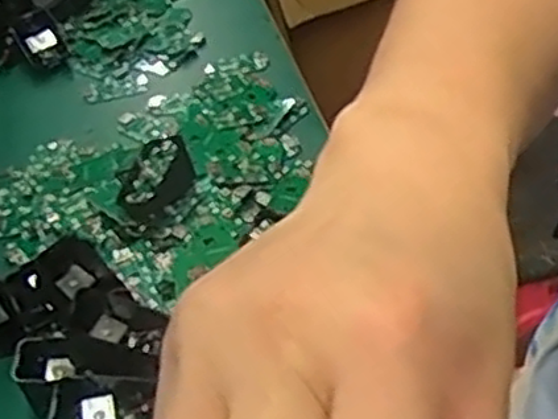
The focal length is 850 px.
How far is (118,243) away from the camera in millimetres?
679

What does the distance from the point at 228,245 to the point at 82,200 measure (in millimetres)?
147

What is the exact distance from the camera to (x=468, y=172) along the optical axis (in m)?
0.208

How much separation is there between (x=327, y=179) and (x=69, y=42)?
0.798m

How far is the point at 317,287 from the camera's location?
0.526 ft

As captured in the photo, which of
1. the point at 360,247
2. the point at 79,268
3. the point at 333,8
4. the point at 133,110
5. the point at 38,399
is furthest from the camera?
the point at 333,8

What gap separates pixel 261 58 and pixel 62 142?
0.223m

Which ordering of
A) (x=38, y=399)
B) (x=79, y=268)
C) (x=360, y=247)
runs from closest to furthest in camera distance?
(x=360, y=247) → (x=38, y=399) → (x=79, y=268)

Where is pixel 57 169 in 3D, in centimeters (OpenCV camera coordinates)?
(-19.7, -3.5, 76.8)

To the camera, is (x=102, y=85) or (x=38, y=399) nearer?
(x=38, y=399)

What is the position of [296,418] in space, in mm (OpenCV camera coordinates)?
(3, 37, 151)

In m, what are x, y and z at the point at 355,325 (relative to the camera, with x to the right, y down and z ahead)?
(0.014, 0.021, 0.153)

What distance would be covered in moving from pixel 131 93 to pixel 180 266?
0.303 m

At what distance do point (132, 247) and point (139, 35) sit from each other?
0.357 metres

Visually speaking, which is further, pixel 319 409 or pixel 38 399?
pixel 38 399

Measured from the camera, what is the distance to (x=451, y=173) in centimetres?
20.6

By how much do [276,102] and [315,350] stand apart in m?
0.679

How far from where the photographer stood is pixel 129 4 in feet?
3.259

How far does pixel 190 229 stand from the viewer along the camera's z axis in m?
0.672

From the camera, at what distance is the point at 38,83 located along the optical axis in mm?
911

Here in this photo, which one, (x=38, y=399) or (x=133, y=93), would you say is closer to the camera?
(x=38, y=399)

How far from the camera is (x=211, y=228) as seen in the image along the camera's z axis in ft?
2.197

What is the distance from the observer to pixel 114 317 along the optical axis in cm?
58.8
